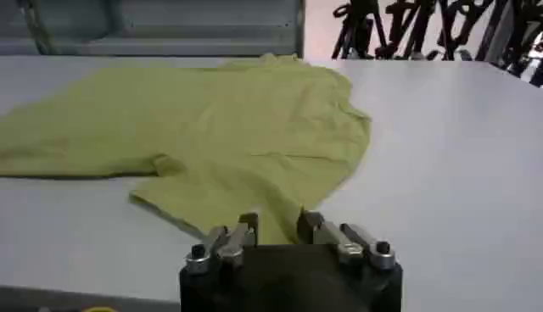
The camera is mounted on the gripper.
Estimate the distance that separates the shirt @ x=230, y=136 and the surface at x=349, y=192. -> 166 mm
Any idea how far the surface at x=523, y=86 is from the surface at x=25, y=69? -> 1014 mm
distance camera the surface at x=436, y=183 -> 269 mm
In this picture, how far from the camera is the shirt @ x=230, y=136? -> 350 mm
